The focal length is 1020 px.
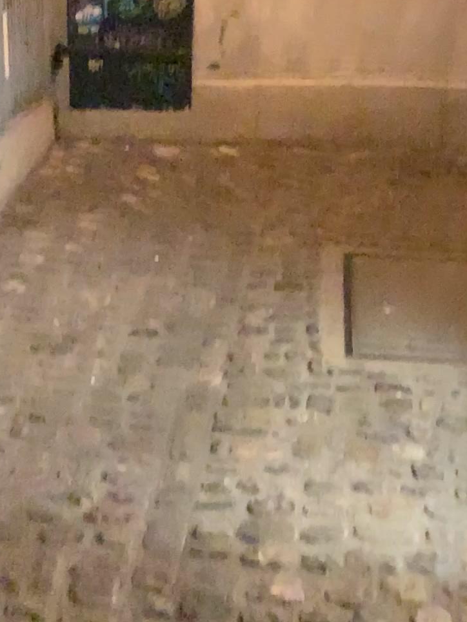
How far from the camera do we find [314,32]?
5.07 meters

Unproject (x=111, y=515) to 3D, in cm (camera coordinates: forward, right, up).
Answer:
(220, -26, -44)

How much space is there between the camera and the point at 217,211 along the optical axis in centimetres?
423

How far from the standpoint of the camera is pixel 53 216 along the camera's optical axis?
400 cm

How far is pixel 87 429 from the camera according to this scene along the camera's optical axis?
2.53 metres

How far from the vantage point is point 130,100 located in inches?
192

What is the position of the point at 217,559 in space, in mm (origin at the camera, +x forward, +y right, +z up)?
(2072, -33, -509)

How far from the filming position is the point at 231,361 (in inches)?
115

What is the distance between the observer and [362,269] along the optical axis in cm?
364

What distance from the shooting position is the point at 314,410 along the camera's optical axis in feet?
8.74

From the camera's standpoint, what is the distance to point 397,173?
499 centimetres
